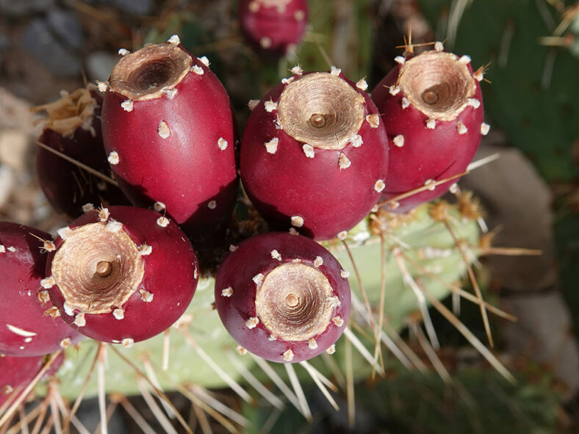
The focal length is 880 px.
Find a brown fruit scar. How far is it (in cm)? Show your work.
Pixel: (97, 269)
Endpoints: (56, 283), (139, 252)
Size in pixels = √((139 - 56)² + (283 - 252)²) = 89 px
Real size ≈ 2.5 cm
Distance = focal length × real size / size in pixels = 880 × 2.5 / 89 = 24.7 cm
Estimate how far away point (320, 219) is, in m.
0.270
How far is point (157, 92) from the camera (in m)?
0.250
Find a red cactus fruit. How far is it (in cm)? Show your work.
Pixel: (173, 136)
Endpoints: (142, 49), (206, 236)
Size in pixels = √((206 - 142)² + (236 - 49)²) = 198 px
Real size ≈ 5.9 cm
Distance = focal length × real size / size in pixels = 880 × 5.9 / 198 = 26.2 cm
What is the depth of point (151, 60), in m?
0.262
